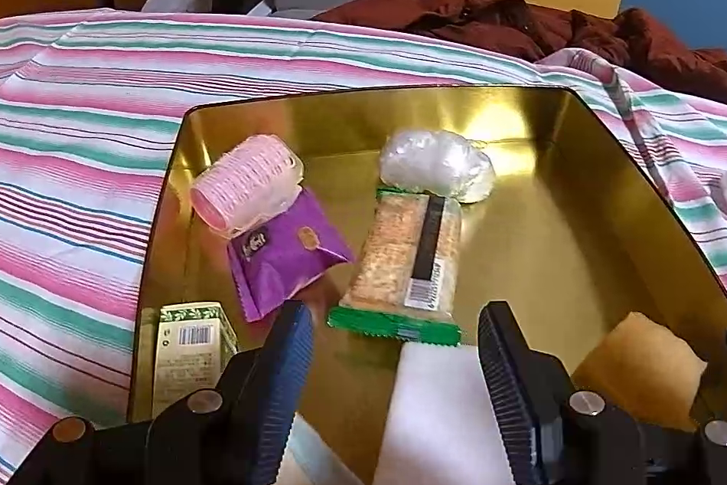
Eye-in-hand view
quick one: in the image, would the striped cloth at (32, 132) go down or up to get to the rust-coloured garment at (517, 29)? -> up
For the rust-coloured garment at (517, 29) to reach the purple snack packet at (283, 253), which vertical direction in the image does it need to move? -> down
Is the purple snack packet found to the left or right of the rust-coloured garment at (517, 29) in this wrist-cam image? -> left
